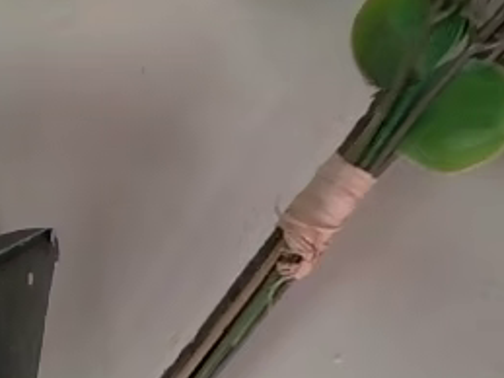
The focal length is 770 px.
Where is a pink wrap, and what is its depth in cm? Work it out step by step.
Pixel: (322, 207)
Edges: (294, 201), (335, 231)
Size in the image = √((335 − 294)² + (231 − 201)²) = 51 px
Actual size ≈ 1.1 cm
Depth = focal length × actual size ÷ size in the image = 770 × 1.1 ÷ 51 = 16.6 cm
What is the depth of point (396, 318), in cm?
18.3
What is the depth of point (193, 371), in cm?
18.4
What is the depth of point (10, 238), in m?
0.095
